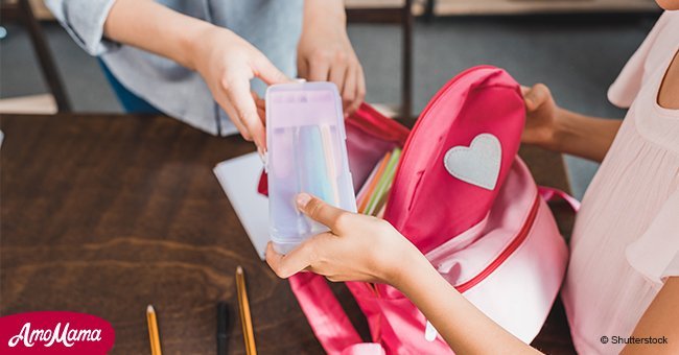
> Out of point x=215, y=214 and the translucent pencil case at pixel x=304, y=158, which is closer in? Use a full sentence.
For point x=215, y=214 versus the translucent pencil case at pixel x=304, y=158, closer to the camera is the translucent pencil case at pixel x=304, y=158.
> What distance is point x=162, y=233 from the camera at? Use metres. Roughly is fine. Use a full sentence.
From the viewpoint of this photo, point x=162, y=233 is 1.27 metres away.
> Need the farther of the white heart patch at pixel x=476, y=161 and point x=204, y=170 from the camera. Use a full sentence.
Looking at the white heart patch at pixel x=476, y=161 and point x=204, y=170, the one further back is point x=204, y=170.
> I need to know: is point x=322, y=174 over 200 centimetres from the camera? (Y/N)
N
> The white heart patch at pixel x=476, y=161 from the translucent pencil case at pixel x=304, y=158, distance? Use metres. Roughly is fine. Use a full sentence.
The white heart patch at pixel x=476, y=161 and the translucent pencil case at pixel x=304, y=158 are 0.20 metres apart.
